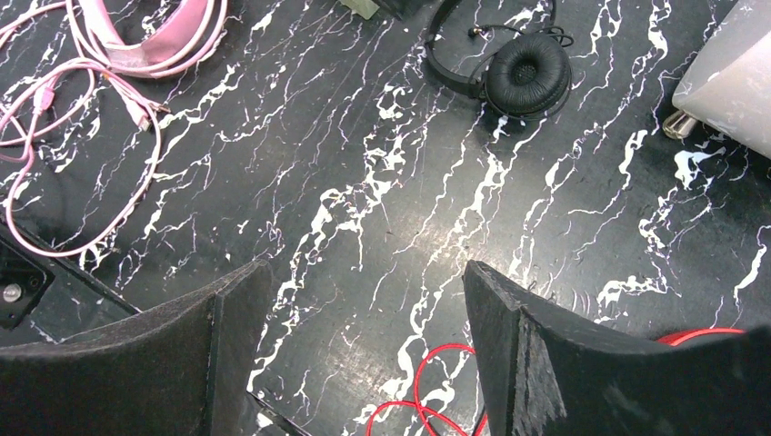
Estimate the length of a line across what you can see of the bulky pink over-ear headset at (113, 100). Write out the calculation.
True size: about 23.8 cm
Endpoints: (113, 25), (113, 232)
Size in the image = 232 - 25 = 207 px
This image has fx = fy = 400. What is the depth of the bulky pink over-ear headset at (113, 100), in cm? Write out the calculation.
Depth = focal length * true size / size in the image = 400 * 23.8 / 207 = 46.0 cm
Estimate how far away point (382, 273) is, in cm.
39.3
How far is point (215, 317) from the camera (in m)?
0.100
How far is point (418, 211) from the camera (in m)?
0.402
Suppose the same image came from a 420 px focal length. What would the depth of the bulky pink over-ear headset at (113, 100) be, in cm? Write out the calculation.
Depth = focal length * true size / size in the image = 420 * 23.8 / 207 = 48.3 cm
